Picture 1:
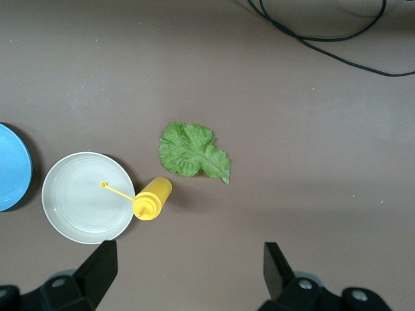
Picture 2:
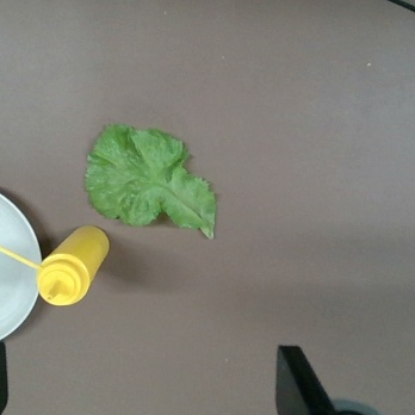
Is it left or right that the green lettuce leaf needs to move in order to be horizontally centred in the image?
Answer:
right
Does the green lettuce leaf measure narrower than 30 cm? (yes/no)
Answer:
yes
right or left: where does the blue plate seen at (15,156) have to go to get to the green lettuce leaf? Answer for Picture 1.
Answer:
right
